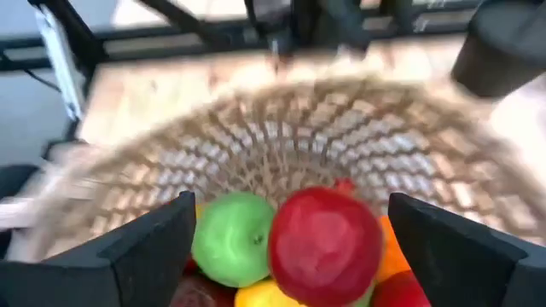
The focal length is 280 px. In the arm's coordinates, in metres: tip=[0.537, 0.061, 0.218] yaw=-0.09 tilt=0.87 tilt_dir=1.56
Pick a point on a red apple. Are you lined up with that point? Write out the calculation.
Red apple: pixel (325, 244)
Spot straight below the gripper: (297, 242)
Gap right in the image ≈ 0.016 m
Gap up in the image ≈ -0.002 m
Image right, in the arm's axes = (cos(yaw), sin(yaw)) = (cos(-0.09), sin(-0.09)) = (0.996, -0.090)
Image up, in the arm's axes = (-sin(yaw), cos(yaw)) = (0.090, 0.996)
Move = gap right × image right + gap up × image up = 0.016 × (0.996, -0.090) + (-0.002) × (0.090, 0.996) = (0.016, -0.003) m
New position = tip + move = (0.537, 0.061) + (0.016, -0.003) = (0.553, 0.058) m
Distance to move = √(0.016² + (-0.003)²) = 0.016 m
Lined up (within 0.02 m)? 0.016 < 0.02, so yes
